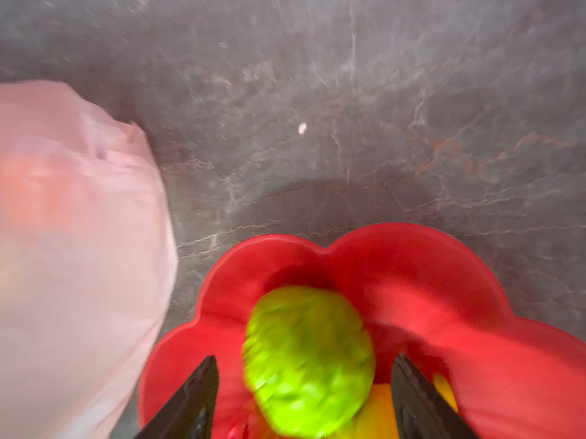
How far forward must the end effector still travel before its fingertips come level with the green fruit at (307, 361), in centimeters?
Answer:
1.8 centimeters.
